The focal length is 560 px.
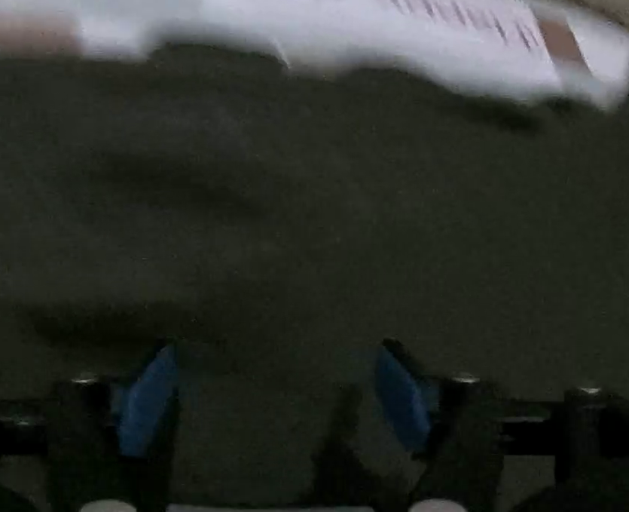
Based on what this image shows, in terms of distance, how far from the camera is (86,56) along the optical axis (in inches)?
12.15

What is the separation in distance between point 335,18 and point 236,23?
78 mm

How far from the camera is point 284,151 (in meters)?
0.302

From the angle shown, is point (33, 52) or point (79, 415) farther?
point (33, 52)

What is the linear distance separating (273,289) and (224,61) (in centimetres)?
14.8

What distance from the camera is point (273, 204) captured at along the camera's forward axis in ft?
0.952

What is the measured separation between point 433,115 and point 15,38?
0.283 m

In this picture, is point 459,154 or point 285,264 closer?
point 285,264

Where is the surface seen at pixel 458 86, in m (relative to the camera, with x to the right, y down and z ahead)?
(0.101, -0.116, 0.375)

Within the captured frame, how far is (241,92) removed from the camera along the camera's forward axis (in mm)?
318

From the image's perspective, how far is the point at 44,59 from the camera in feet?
0.983

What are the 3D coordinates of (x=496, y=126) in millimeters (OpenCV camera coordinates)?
(124, -86, 363)

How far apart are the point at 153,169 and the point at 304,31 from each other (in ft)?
0.578

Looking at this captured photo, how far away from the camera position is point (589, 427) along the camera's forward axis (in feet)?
0.283

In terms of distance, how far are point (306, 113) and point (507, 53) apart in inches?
8.83

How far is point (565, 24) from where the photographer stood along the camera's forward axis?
493mm

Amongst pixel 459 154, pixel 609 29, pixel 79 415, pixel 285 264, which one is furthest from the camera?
pixel 609 29

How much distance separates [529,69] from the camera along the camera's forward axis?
0.441 m

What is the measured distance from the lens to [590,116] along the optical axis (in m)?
0.386

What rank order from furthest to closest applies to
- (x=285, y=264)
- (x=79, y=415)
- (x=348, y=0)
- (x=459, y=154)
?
1. (x=348, y=0)
2. (x=459, y=154)
3. (x=285, y=264)
4. (x=79, y=415)

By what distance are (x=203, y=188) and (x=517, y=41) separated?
12.97 inches

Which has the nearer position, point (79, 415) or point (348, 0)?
point (79, 415)

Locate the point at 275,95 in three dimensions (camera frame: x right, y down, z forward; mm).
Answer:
(-22, -94, 325)
